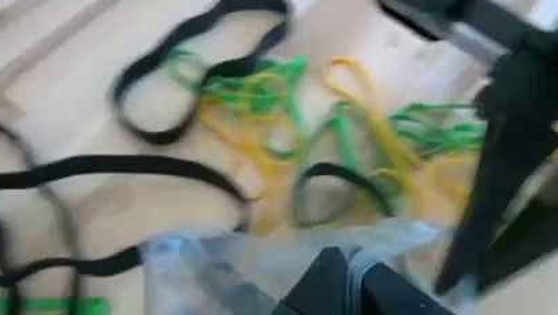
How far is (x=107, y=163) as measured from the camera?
0.844 ft

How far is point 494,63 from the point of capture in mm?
155

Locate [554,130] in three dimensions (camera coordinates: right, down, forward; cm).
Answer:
(8.8, -0.8, 13.9)

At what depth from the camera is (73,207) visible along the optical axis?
0.251 metres

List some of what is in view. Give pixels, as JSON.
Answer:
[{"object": "clear plastic bag", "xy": [222, 289]}]

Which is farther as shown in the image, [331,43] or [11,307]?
[331,43]

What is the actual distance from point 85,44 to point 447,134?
24.9 centimetres

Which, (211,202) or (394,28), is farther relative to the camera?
(394,28)

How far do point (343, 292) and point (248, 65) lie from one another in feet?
0.760

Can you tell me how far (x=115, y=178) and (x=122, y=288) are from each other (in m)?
0.066

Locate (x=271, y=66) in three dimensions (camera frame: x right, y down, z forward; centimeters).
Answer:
(-0.5, -6.0, 30.1)

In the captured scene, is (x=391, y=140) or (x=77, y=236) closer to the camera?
(x=77, y=236)

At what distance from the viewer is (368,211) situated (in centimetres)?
25.0

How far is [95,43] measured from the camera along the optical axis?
315 mm

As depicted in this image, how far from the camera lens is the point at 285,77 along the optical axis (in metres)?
0.294

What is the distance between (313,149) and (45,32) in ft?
0.678

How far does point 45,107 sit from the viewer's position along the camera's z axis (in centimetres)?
28.6

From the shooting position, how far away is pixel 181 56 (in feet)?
1.009
